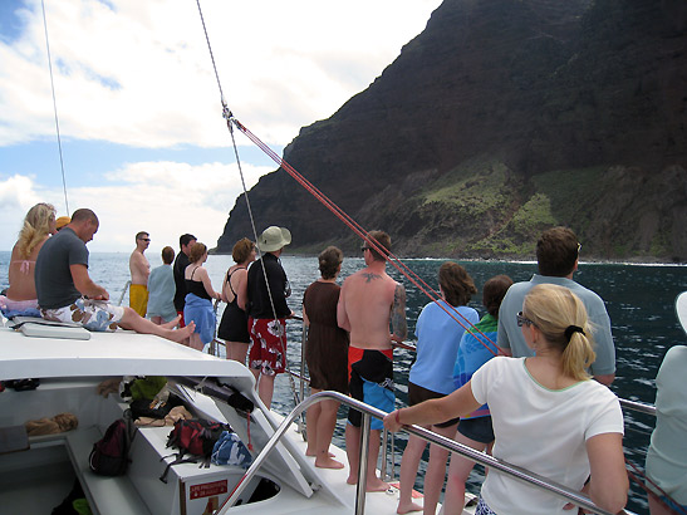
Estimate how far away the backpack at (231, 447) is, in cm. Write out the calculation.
Edge pixels: (210, 457), (252, 457)
True size: about 22.8 cm
Size in pixels = 252 - 210 = 42 px
Focal length: about 560 px
Distance from the camera = focal length * true size / size in pixels = 560 * 22.8 / 42 = 304.0 cm
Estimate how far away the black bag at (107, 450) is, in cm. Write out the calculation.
Edge pixels: (116, 420), (116, 477)
True size: about 36.8 cm
Size in pixels = 477 - 420 = 57 px
Distance from the camera = focal length * true size / size in pixels = 560 * 36.8 / 57 = 361.5 cm
